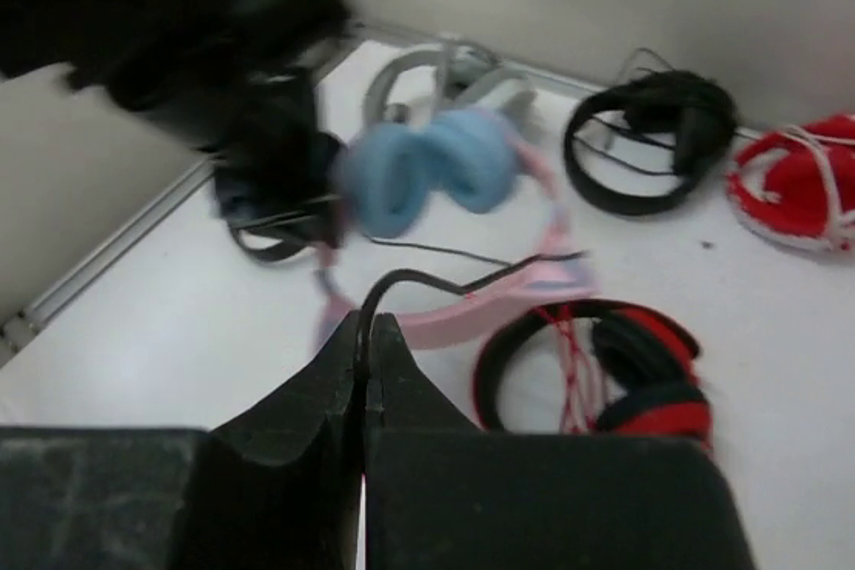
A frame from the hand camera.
**Question:** Suppose a depth sensor read the headphones at pixel [814, 205] as exactly as far away as the pink headband at pixel [546, 282], and the reading for the pink headband at pixel [546, 282] was accurate. Was the reading for the headphones at pixel [814, 205] too high or too low?
**Answer:** too low

**Question:** Would the rounded light blue earcup at pixel [475, 164] have to shift left in the image to move horizontally toward the headphones at pixel [814, 205]?
**Answer:** no

**Question:** In a horizontally flipped copy of this photo, is the pink headband at pixel [546, 282] to the right or left of the headphones at pixel [814, 205]?
**Answer:** right

**Question:** If the two were slid sideways, each keeping its distance from the camera, until they overlapped in the picture, which of the headphones at pixel [814, 205] or the pink headband at pixel [546, 282] would be partly hidden?
**Answer:** the headphones

